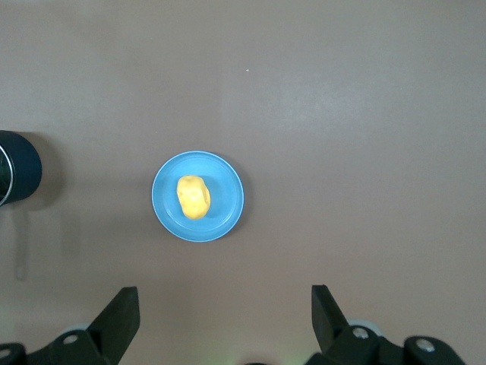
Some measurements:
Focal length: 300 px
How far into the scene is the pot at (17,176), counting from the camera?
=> 579 millimeters
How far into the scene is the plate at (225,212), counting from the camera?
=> 643 millimeters
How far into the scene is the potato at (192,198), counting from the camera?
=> 596 millimeters
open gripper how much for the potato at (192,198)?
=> 62 millimeters
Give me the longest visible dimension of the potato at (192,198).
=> 93 millimeters
